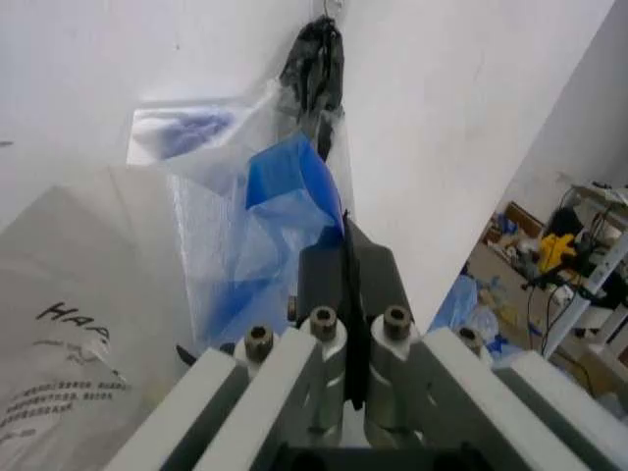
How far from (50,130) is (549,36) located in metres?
0.66

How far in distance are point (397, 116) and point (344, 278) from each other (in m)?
0.36

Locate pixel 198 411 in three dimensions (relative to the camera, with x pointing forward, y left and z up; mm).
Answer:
(63, 23, -26)

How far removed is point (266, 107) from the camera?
30.6 centimetres

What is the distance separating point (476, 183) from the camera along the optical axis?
0.57m

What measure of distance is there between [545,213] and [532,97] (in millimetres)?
2986

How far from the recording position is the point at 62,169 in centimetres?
27.4

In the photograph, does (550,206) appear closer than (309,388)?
No

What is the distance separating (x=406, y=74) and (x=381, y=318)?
0.37 meters

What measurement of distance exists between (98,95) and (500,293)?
2.11m

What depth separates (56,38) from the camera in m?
0.24

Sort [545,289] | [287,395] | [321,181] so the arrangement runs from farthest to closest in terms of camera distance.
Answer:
[545,289] > [321,181] > [287,395]

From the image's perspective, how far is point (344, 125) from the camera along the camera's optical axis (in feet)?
1.17

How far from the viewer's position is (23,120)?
24.9cm

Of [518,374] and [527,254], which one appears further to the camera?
[527,254]

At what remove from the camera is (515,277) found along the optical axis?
2.49m

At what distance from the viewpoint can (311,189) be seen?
12.8cm

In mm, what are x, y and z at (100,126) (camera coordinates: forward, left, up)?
(274, 184, 73)

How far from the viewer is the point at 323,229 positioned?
13.2 cm

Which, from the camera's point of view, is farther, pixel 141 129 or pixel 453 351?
pixel 141 129

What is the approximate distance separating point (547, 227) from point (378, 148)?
3.23 metres

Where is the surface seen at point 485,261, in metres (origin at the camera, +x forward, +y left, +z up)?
(2.458, -1.342, -0.137)

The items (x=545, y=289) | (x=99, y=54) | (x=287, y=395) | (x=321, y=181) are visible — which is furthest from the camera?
(x=545, y=289)
